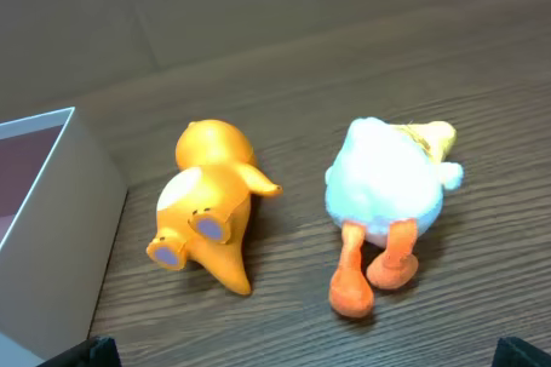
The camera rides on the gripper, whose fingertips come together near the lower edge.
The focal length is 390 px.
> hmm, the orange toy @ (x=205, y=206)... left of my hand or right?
The orange toy @ (x=205, y=206) lies to the gripper's left.
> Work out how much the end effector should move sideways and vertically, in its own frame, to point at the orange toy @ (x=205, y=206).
The alignment correction needed for the orange toy @ (x=205, y=206) in gripper coordinates is 59 millimeters left and 25 millimeters down.
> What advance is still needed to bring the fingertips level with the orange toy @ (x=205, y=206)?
Projected onto the approach axis, the distance from the fingertips to the orange toy @ (x=205, y=206) comes to 153 millimeters.
